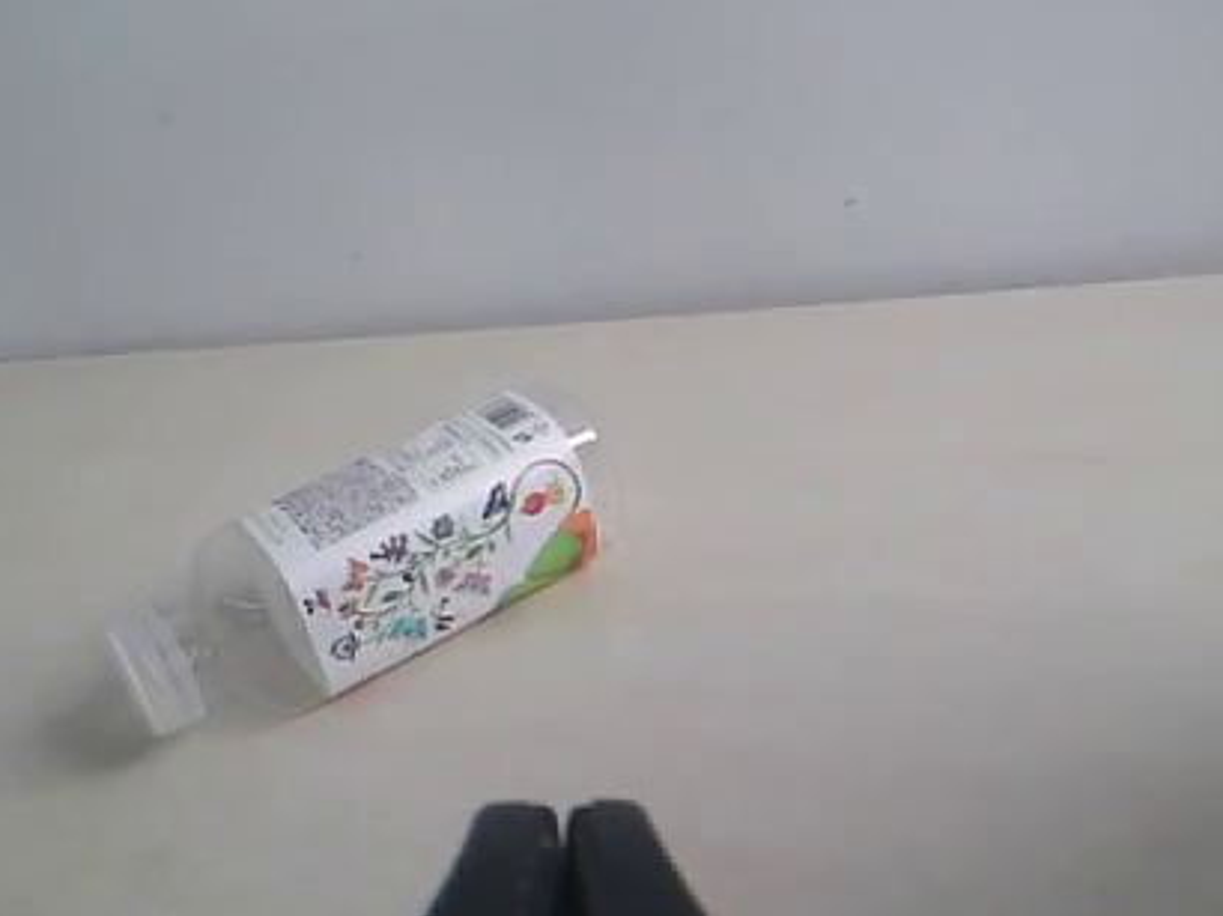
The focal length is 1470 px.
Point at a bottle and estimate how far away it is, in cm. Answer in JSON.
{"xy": [386, 577], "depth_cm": 49.3}
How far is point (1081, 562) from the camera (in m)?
0.49
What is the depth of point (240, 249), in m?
0.78
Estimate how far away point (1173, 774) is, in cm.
40.7
